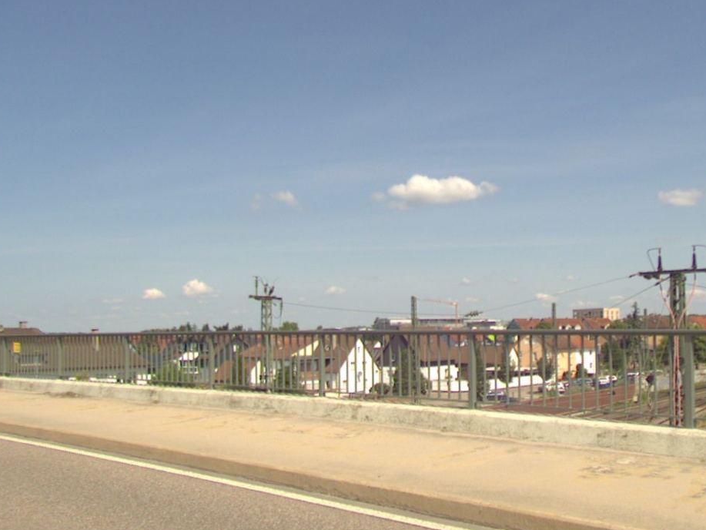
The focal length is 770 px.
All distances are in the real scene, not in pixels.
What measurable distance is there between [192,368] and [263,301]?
2487cm

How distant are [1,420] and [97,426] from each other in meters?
2.03

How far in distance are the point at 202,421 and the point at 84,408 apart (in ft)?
11.4

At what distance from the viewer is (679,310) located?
24.3 m

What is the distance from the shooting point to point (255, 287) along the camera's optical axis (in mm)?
37616

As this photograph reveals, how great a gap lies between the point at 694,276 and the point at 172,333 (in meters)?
18.0

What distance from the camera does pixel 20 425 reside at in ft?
34.4

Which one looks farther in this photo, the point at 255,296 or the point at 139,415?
the point at 255,296

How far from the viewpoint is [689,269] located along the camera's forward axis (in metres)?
24.1

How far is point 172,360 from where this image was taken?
12.8 meters

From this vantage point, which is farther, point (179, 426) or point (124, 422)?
point (124, 422)

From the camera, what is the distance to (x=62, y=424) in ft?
33.7

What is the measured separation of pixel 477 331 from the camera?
28.1 ft

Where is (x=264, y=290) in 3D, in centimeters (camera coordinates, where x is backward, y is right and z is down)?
(-3861, -437, 124)

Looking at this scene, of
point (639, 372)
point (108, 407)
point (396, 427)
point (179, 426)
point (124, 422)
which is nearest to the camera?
point (639, 372)

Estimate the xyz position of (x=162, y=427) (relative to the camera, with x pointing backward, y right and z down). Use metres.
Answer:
(-9.82, -2.41, 2.01)

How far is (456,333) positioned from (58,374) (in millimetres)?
9778

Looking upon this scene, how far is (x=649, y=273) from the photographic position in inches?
996

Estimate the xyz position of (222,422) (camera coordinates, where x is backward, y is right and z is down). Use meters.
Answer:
(-10.15, -1.71, 2.03)

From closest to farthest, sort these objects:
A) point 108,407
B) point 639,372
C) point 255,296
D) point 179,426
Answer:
point 639,372
point 179,426
point 108,407
point 255,296

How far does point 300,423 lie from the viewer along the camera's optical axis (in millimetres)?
9781

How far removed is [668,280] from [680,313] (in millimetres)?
1086

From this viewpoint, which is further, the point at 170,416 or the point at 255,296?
the point at 255,296
